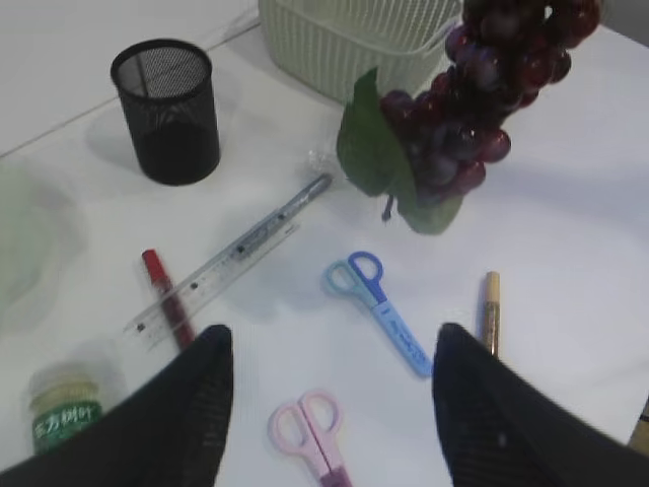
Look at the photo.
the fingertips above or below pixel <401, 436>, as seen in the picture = above
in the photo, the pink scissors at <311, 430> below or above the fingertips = below
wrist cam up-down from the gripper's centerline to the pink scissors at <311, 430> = 19.3 cm down
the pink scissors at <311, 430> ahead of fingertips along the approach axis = 18.2 cm
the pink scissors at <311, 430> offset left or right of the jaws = 1.3 cm left
